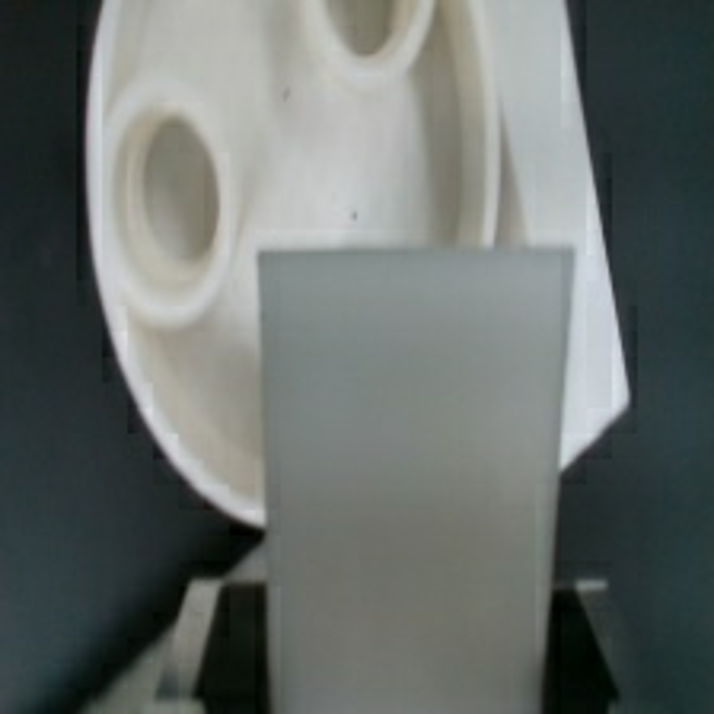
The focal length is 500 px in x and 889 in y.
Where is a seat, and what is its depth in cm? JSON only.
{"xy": [288, 192], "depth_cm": 14.7}
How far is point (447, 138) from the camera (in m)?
0.152
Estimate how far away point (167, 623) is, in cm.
16.4
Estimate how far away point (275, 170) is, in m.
0.146
